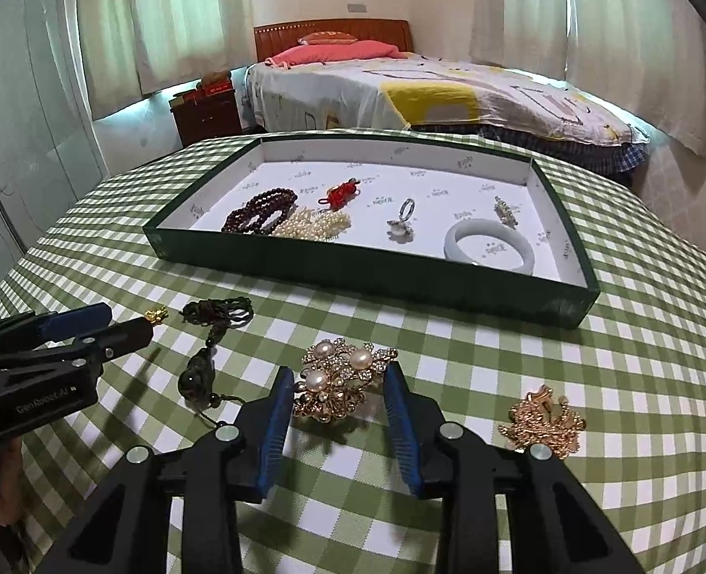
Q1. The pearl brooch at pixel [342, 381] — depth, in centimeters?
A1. 12 cm.

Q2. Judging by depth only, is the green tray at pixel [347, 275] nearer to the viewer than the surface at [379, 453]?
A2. No.

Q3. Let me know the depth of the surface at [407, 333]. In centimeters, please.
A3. 17 cm.

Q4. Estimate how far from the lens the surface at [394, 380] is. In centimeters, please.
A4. 10 cm.

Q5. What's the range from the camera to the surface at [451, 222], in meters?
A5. 0.24 m.

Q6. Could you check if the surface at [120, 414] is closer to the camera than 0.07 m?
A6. No.

